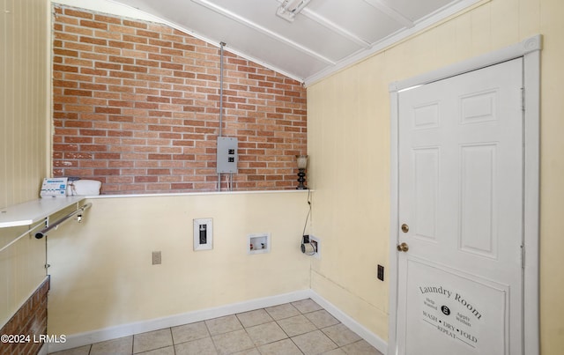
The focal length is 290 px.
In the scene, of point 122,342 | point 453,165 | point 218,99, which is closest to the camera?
point 453,165

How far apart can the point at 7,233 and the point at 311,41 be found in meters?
2.56

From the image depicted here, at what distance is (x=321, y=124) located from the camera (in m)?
3.16

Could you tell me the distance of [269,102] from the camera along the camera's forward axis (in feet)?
10.6

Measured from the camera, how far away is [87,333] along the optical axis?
2.42 m

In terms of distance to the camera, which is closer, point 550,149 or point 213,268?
point 550,149

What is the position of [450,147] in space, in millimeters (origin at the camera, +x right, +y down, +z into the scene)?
(1063, -189, 1800)

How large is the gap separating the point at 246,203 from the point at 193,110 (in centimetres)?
109

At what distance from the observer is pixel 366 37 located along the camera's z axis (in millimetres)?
2279

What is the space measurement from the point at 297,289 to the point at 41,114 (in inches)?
115

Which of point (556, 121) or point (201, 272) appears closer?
point (556, 121)

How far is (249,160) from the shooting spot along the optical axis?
10.3ft

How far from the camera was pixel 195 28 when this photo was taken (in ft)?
9.14

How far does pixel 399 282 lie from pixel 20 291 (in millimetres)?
2597

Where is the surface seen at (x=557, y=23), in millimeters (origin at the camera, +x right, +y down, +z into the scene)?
(1291, -723, 1339)

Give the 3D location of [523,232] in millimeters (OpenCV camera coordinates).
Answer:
(1233, 279, 1456)

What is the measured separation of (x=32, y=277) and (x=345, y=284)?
2.53 m

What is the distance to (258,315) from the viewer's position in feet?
9.52

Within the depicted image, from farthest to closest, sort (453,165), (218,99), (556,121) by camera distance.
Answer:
(218,99), (453,165), (556,121)

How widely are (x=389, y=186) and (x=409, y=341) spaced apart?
114cm

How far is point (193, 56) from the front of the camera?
9.45ft

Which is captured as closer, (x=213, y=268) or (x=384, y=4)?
(x=384, y=4)

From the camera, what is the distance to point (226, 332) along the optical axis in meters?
2.60
